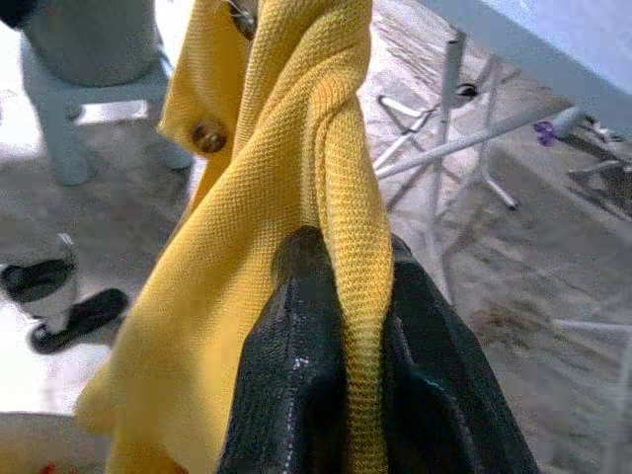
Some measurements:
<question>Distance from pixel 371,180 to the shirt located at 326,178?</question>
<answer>approximately 0.8 centimetres</answer>
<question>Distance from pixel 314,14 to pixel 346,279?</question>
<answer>approximately 5.1 centimetres</answer>
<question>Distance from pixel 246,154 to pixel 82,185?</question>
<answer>approximately 106.6 centimetres</answer>
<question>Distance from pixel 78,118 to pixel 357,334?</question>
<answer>approximately 123.9 centimetres</answer>
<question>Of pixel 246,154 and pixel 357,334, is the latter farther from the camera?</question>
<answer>no</answer>
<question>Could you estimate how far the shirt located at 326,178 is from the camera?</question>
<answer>approximately 7.2 centimetres</answer>
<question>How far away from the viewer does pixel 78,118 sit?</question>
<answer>approximately 107.1 centimetres</answer>
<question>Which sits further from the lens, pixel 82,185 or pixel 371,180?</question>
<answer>pixel 82,185</answer>
